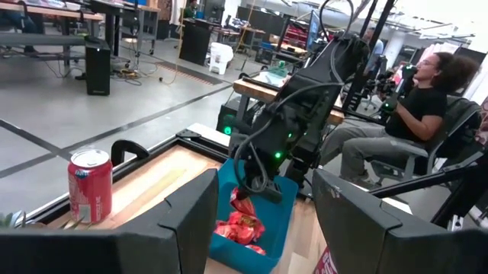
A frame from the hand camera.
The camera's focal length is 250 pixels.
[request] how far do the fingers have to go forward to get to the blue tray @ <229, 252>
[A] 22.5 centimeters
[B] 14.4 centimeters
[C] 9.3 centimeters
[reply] A
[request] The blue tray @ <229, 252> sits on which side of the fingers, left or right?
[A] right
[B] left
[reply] B
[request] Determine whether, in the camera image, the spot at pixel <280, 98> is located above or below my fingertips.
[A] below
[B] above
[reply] B
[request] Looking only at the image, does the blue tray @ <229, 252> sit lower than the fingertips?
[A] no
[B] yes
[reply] B
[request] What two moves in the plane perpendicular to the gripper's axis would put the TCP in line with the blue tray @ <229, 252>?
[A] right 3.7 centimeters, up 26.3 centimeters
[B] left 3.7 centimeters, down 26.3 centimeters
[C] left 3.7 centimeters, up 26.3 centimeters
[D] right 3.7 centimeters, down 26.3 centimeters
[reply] B
